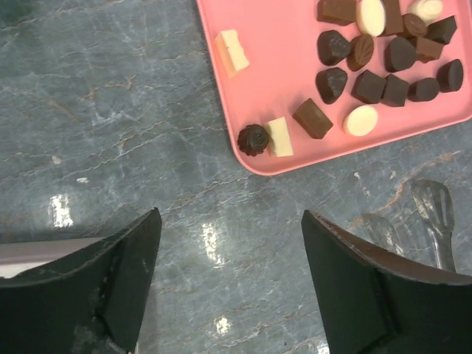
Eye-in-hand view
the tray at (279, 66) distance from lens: 0.278 m
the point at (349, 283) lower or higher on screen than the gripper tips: lower
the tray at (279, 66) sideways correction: right by 0.047 m
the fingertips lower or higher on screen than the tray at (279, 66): lower
